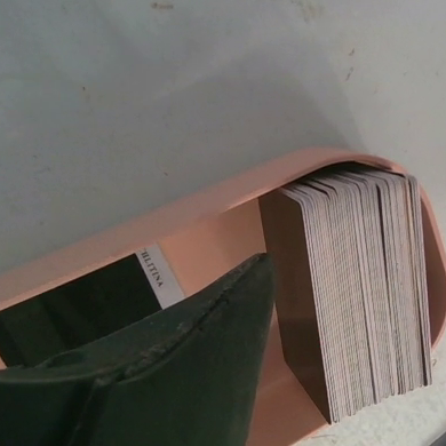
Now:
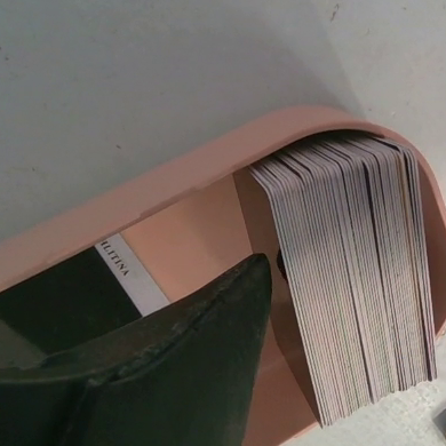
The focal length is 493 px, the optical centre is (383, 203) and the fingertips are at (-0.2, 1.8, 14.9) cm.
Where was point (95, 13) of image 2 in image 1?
[161, 65]
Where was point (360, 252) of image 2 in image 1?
[371, 262]
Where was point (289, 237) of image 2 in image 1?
[315, 245]
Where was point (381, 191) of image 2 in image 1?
[390, 209]
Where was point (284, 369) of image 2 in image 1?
[293, 384]
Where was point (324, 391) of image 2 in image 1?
[334, 389]
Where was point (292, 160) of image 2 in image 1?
[316, 183]
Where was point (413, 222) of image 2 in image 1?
[415, 237]
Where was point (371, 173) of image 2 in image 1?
[382, 193]
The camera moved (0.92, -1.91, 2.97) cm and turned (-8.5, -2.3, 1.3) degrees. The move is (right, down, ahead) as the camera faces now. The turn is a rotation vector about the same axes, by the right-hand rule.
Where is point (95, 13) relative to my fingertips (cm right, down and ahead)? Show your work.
Same point in image 1: (161, 65)
Lens distortion: small
With the camera's turn undone = (161, 65) rotated by (8.5, 2.3, -1.3) degrees = (169, -9)
Disparity in x = 169 − 95 = 74 px
Pixels from centre = 169 − 383 = -214 px
Depth = (focal length × move right − pixels from centre × move ahead) / disparity = (493 × 0.92 − (-214) × 2.97) / 74 = (453.56 − (-635.58)) / 74 = 1089.14 / 74 = 14.7 cm
Right of the camera = (x − centre x) × depth / focal length = (95 − 383) × 14.7 / 493 = -8.6 cm
Down from the camera = (y − centre y) × depth / focal length = (13 − 203) × 14.7 / 493 = -5.7 cm
Offset = (right, down, depth) − fingertips = (-8.6, -5.7, 14.7) − (-0.2, 1.8, 14.9) = (-8.4, -7.5, -0.2) cm
If I closed now, would that point be between the fingertips? no
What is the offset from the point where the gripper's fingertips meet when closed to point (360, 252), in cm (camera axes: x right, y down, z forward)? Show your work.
Same point in image 1: (371, 262)
Lens distortion: small
With the camera's turn undone = (371, 262) rotated by (8.5, 2.3, -1.3) degrees = (391, 189)
Disparity in y = 189 − 252 = -63 px
Pixels from centre = 189 − 203 = -14 px
Depth = (focal length × move down − pixels from centre × move ahead) / disparity = (493 × (-1.91) − (-14) × 2.97) / (-63) = (-941.63 − (-41.58)) / (-63) = -900.05 / (-63) = 14.3 cm
Right of the camera = (x − centre x) × depth / focal length = (360 − 383) × 14.3 / 493 = -0.7 cm
Down from the camera = (y − centre y) × depth / focal length = (252 − 203) × 14.3 / 493 = 1.4 cm
Offset = (right, down, depth) − fingertips = (-0.7, 1.4, 14.3) − (-0.2, 1.8, 14.9) = (-0.5, -0.4, -0.6) cm
If I closed now, would that point be between the fingertips? yes
